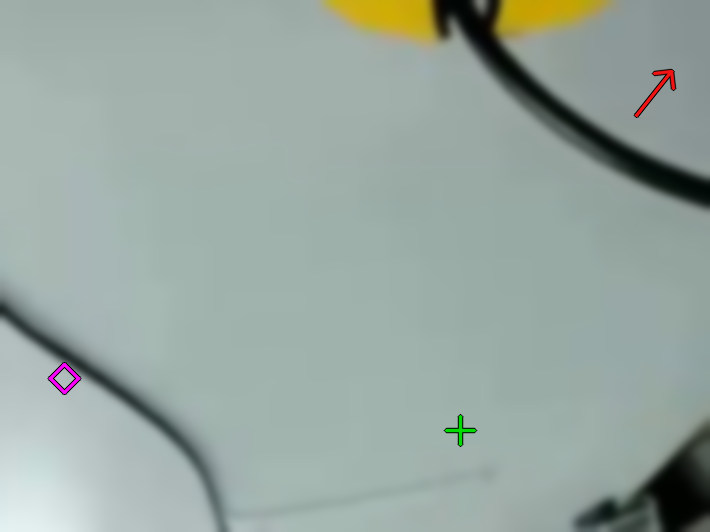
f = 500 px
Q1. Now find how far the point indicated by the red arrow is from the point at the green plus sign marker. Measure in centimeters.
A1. 34.7

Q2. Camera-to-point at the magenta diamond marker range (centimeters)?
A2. 28.4

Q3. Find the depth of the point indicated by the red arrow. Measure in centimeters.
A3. 22.2

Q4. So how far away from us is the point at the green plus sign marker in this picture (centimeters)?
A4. 43.2

